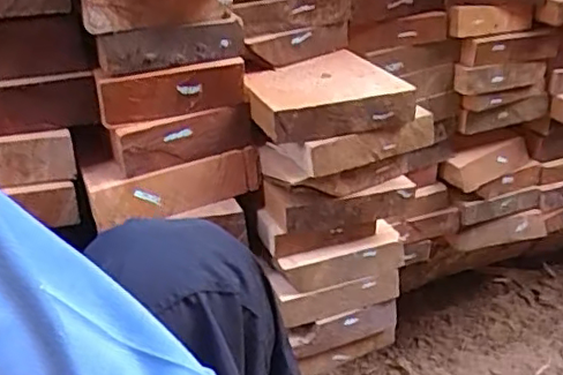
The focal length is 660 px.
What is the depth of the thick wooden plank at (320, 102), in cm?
58.0
